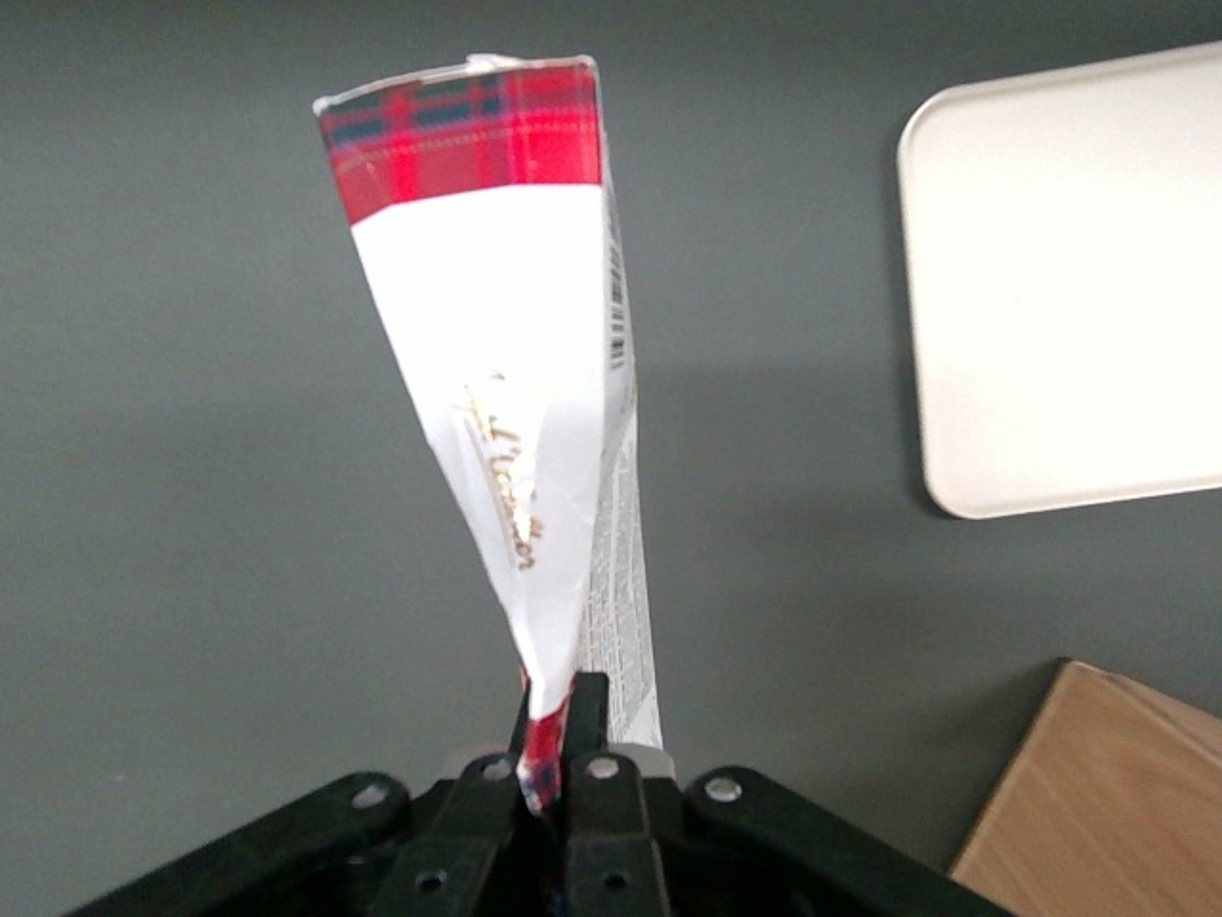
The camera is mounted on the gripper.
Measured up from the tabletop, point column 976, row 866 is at 2.1 cm.
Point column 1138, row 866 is 12.3 cm above the tabletop.
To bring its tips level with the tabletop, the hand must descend 33.7 cm.
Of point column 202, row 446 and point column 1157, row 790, point column 202, row 446 is lower.
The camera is 48.9 cm above the tabletop.
